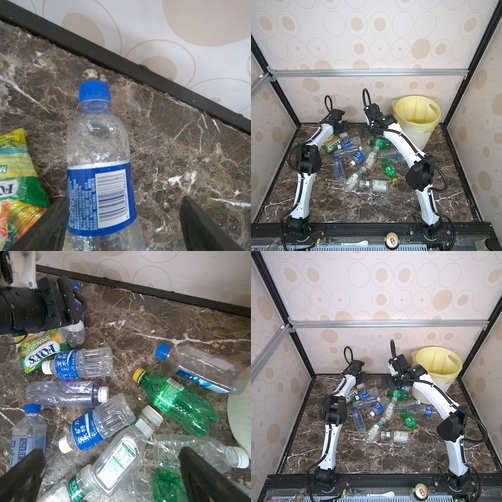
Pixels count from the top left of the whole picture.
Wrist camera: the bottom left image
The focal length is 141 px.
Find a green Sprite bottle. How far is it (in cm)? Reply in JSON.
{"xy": [178, 403], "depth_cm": 24.7}
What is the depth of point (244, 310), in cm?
32.8
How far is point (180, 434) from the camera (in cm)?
26.9
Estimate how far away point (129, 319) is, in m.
0.356
